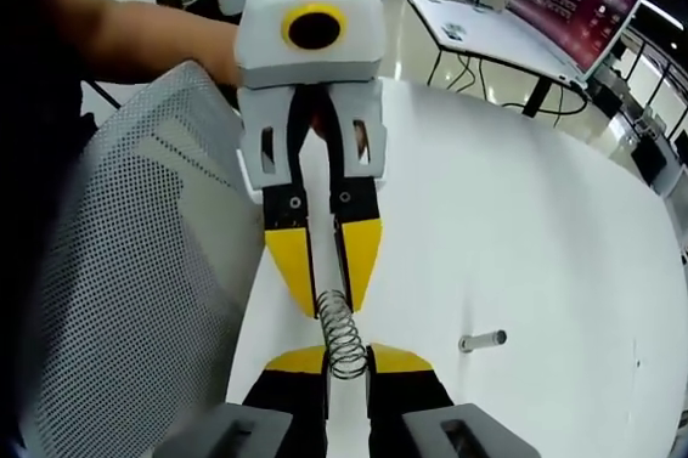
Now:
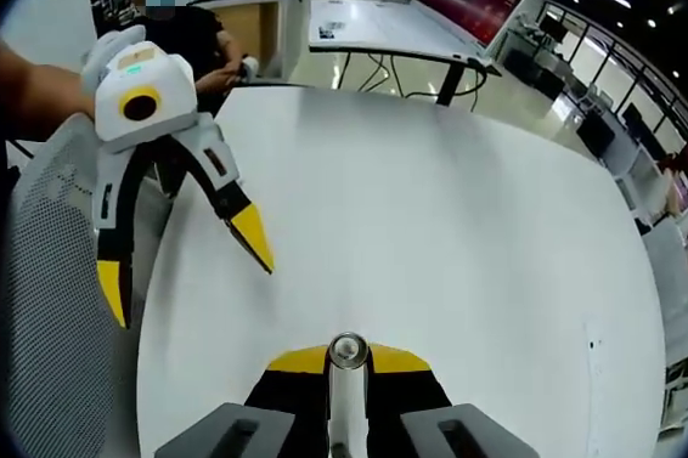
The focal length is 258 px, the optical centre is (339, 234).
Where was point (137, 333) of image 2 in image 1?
[227, 319]
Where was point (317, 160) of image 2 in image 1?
[437, 159]
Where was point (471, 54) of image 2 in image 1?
[571, 76]
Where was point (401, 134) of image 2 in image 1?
[505, 143]
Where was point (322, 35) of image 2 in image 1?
[449, 36]
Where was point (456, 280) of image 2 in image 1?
[554, 289]
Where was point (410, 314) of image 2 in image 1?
[520, 317]
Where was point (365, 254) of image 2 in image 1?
[487, 257]
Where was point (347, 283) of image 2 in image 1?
[472, 283]
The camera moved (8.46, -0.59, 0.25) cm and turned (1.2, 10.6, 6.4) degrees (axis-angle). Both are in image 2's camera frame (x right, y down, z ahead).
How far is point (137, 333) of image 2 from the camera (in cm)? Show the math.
In image 1: (227, 319)
Lens distortion: too large to triangulate
Depth by eye ≈ 21.3 cm
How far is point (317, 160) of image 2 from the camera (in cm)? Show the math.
In image 1: (437, 159)
Lens distortion: too large to triangulate
Depth by eye ≈ 32.1 cm
